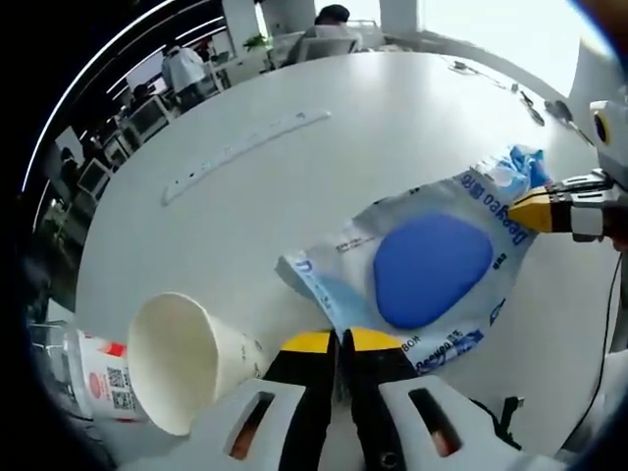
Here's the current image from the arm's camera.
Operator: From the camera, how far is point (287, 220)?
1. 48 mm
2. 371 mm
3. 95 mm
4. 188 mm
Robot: 4
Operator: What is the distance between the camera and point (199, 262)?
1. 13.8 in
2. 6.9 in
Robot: 2
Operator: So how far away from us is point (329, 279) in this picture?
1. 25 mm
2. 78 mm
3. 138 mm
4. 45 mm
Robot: 3
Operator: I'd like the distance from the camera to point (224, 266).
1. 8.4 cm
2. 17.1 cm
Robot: 2
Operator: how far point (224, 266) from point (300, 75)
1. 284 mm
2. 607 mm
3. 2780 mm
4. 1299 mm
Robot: 2
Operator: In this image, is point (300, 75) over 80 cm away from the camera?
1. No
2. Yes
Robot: 1
